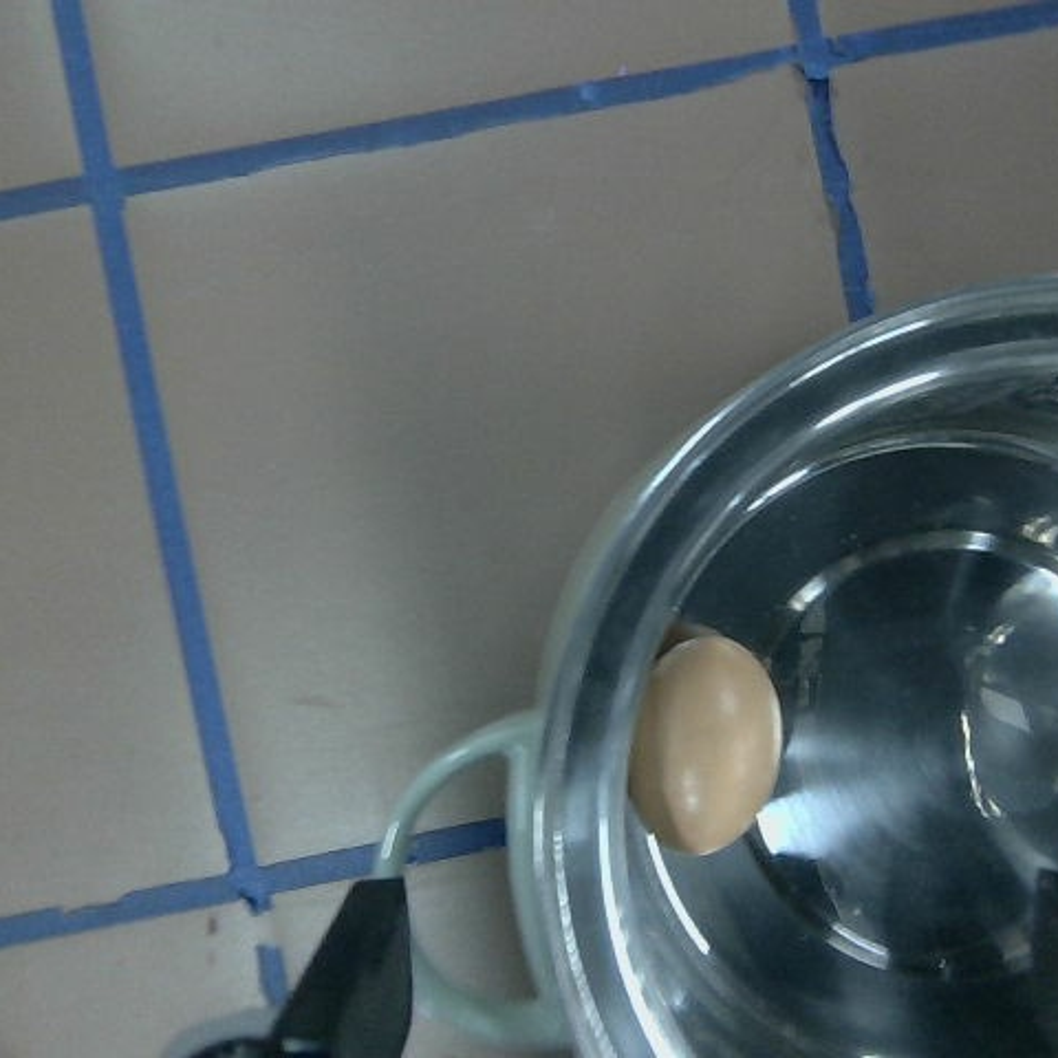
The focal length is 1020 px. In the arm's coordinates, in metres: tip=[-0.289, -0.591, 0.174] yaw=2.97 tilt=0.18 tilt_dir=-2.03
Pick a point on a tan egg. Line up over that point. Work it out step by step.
Tan egg: at (704, 765)
Spot straight below the gripper: (664, 777)
Gap right in the image ≈ 0.011 m
Gap up in the image ≈ 0.002 m
Image right, in the arm's axes = (cos(yaw), sin(yaw)) = (cos(2.97), sin(2.97)) = (-0.985, 0.171)
Image up, in the arm's axes = (-sin(yaw), cos(yaw)) = (-0.171, -0.985)
Move = gap right * image right + gap up * image up = 0.011 * (-0.985, 0.171) + 0.002 * (-0.171, -0.985) = (-0.011, 0.000) m
Goal = tip + move = (-0.289, -0.591) + (-0.011, 0.000) = (-0.300, -0.591) m
Distance to move = sqrt((-0.011)^2 + 0.000^2) = 0.011 m
Lined up before moving (within 0.02 m)? 0.011 < 0.02, so yes
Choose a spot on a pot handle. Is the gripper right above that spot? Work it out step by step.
Pot handle: at (512, 1023)
Spot straight below the gripper: (664, 777)
Gap right in the image ≈ -0.038 m
Gap up in the image ≈ -0.046 m
Image right, in the arm's axes = (cos(yaw), sin(yaw)) = (cos(2.97), sin(2.97)) = (-0.985, 0.171)
Image up, in the arm's axes = (-sin(yaw), cos(yaw)) = (-0.171, -0.985)
Move = gap right * image right + gap up * image up = -0.038 * (-0.985, 0.171) + (-0.046) * (-0.171, -0.985) = (0.045, 0.039) m
Goal = tip + move = (-0.289, -0.591) + (0.045, 0.039) = (-0.244, -0.552) m
Distance to move = sqrt(0.045^2 + 0.039^2) = 0.060 m
Lined up (within 0.02 m)? 0.060 >= 0.02, so no
